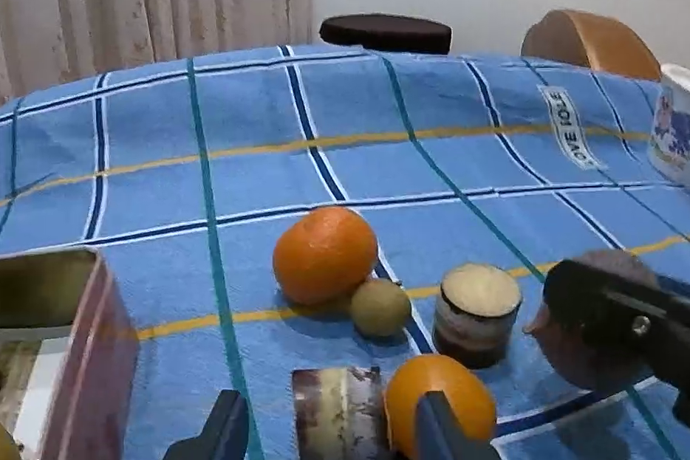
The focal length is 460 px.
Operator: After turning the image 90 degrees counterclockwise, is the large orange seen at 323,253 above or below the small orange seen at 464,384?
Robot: Below.
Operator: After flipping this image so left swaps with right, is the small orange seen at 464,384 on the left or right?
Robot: Left.
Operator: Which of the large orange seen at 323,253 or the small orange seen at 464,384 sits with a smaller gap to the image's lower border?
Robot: The small orange.
